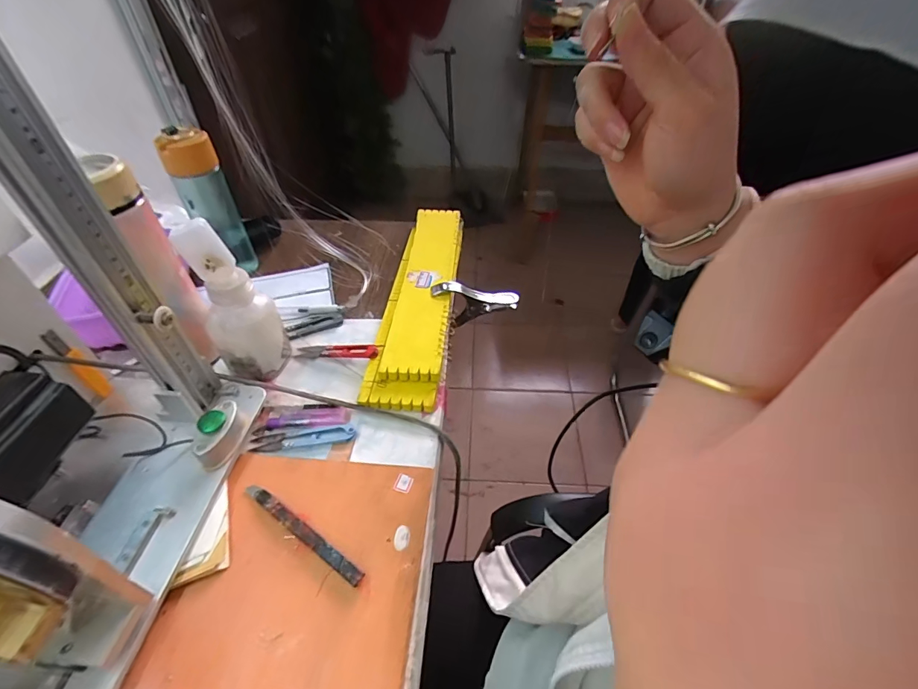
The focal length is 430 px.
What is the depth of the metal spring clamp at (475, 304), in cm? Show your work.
Edge pixels: (430, 289), (519, 298)
Physical span ≈ 11.9 cm
Apparent span = sqrt((519 - 430)^2 + (298 - 289)^2) = 89 px
Distance = focal length * physical span / apparent span = 430 * 11.9 / 89 = 57.5 cm
